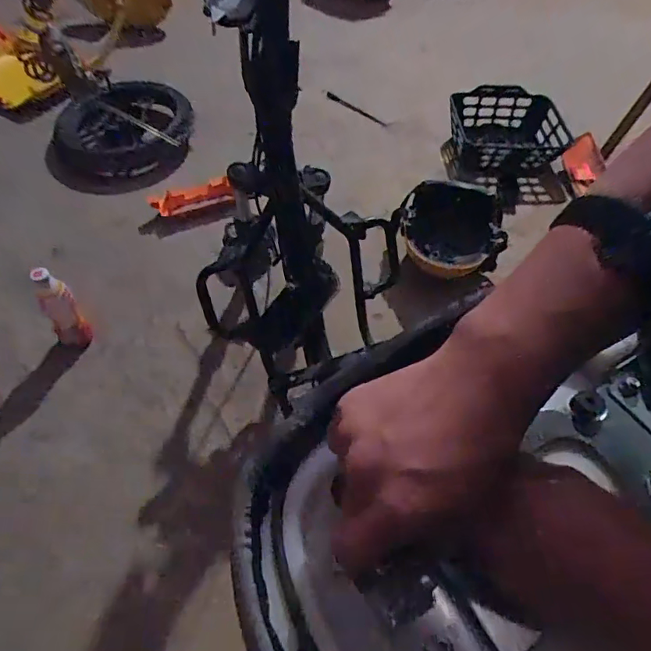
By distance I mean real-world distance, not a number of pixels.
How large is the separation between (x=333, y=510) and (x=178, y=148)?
1.444 meters

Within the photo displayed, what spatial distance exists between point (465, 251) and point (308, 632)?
102.5 cm

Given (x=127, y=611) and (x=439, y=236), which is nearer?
(x=127, y=611)

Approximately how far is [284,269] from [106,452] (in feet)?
1.546

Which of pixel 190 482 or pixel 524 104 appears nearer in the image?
pixel 190 482

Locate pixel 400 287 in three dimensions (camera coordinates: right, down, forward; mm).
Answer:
(164, -83, 1102)

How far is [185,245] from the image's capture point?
1.325 meters

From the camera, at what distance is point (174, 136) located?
4.820ft

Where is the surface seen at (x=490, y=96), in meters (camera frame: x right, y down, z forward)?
(0.472, -0.655, 1.433)

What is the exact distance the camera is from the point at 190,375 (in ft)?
3.244

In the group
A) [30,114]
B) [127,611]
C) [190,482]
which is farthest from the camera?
[30,114]

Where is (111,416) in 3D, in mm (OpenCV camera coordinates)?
(-409, 174, 957)

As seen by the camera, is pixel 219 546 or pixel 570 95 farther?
pixel 570 95

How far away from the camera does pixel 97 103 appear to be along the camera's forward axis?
126.6 cm

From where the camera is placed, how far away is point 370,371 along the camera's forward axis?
91.7cm

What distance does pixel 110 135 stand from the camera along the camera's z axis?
1339 millimetres

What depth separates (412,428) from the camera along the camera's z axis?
0.243 m

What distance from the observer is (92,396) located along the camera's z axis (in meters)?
0.969

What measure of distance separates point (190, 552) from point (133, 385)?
341 mm

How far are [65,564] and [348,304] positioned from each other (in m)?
0.705

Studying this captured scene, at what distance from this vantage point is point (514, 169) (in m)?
1.373

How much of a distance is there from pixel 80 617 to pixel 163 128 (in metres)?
1.216

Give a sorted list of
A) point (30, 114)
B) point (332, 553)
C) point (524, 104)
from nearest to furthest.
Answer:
point (332, 553), point (30, 114), point (524, 104)
